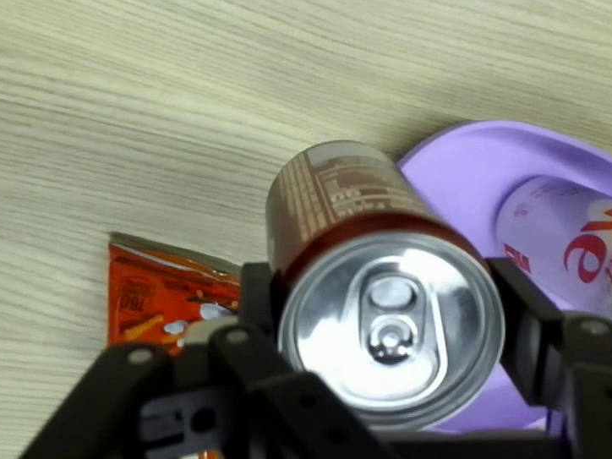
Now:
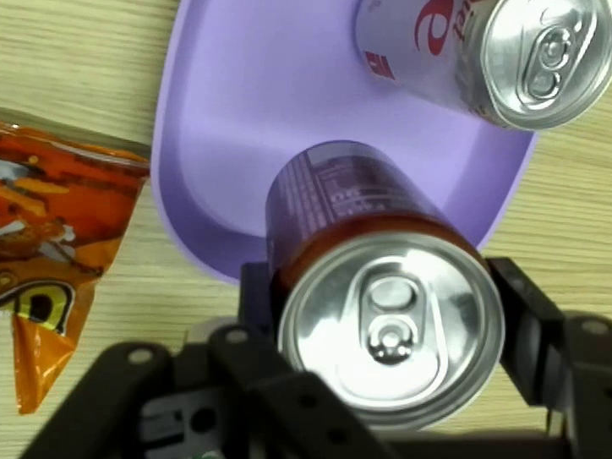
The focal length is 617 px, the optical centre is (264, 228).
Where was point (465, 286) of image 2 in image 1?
moved
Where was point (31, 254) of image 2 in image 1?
hidden
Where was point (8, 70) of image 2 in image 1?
[222, 228]
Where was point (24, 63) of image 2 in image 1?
[234, 224]
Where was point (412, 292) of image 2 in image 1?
moved
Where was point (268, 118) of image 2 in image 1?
hidden
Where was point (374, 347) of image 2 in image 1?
moved
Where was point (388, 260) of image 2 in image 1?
moved
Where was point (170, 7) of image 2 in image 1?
hidden
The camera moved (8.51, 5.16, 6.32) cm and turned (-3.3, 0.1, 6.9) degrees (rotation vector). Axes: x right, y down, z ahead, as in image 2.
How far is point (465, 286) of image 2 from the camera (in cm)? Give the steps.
Match in image 1: it moved, so can't triangulate
Depth by eye ≈ 14.4 cm
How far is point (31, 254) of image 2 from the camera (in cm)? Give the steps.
Match in image 1: hidden, so can't triangulate
Depth by eye ≈ 25.2 cm
